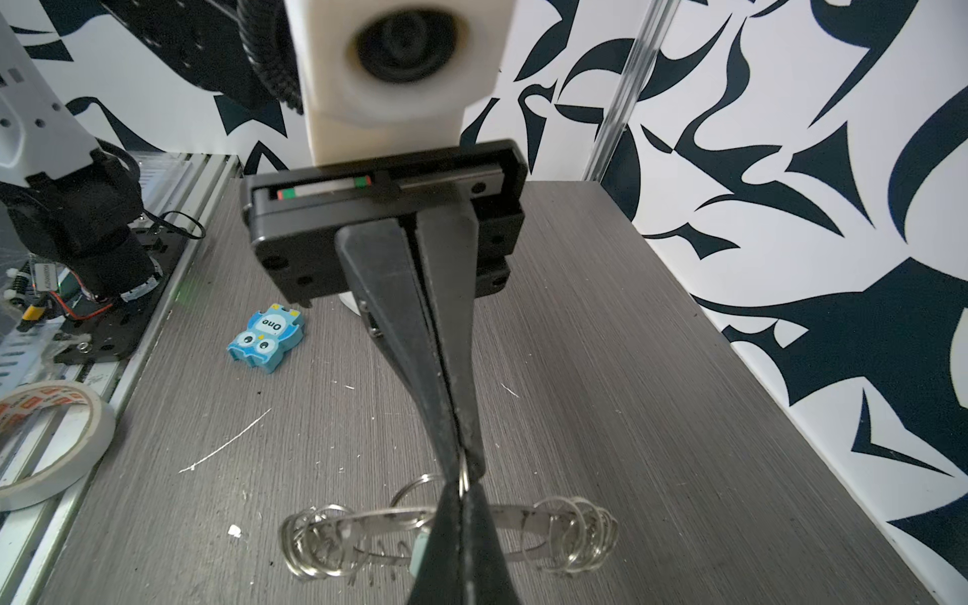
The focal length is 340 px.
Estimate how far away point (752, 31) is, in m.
0.456
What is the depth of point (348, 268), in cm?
10.6
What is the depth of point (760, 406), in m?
0.410
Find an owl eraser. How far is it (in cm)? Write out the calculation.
Pixel: (274, 333)
Edges: (248, 321), (286, 351)
Size in pixels = √((286 − 248)² + (351 − 321)²) = 48 px
True size ≈ 5.2 cm
Depth = focal length × true size / size in pixels = 340 × 5.2 / 48 = 36.8 cm
